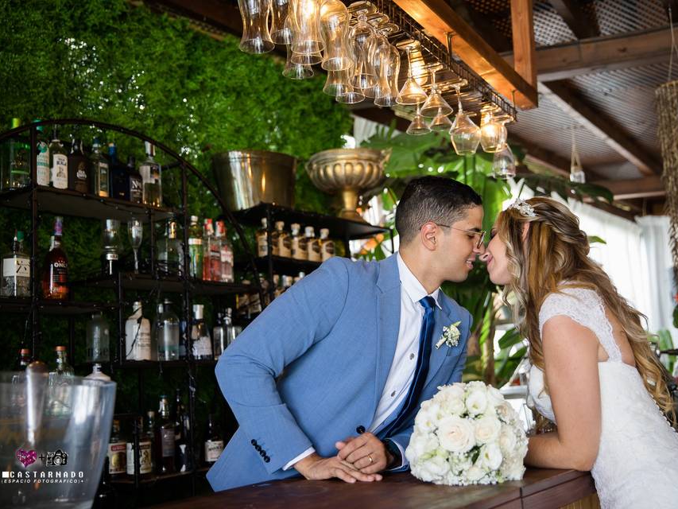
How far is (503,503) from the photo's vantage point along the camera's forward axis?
1519mm

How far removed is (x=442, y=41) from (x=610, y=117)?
5229 millimetres

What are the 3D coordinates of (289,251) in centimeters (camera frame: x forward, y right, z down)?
(407, -26, -1)

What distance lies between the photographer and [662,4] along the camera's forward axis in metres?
5.06

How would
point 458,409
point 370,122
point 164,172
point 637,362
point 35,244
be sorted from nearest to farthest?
point 458,409
point 637,362
point 35,244
point 164,172
point 370,122

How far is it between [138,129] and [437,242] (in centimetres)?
196

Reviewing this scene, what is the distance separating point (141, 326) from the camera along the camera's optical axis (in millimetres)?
3234

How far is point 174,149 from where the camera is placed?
3883 mm

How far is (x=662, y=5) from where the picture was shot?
16.6 feet

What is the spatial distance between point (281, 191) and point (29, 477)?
3156 mm

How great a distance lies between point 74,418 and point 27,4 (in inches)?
115

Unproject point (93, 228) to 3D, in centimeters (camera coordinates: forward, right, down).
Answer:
(344, -109, -12)

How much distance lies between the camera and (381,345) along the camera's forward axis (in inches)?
83.4

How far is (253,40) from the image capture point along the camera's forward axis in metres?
2.09

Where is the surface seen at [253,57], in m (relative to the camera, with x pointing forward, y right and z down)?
(4.46, -0.50, -1.14)

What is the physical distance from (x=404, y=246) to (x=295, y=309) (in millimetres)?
490

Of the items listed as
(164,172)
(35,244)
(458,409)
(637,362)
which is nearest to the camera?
(458,409)

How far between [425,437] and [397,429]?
563 millimetres

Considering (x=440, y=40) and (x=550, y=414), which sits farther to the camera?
(x=440, y=40)

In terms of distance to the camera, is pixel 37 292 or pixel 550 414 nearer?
pixel 550 414

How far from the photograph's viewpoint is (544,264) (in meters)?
2.07

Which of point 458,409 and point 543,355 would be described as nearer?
point 458,409

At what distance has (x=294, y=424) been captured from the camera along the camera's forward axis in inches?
76.0
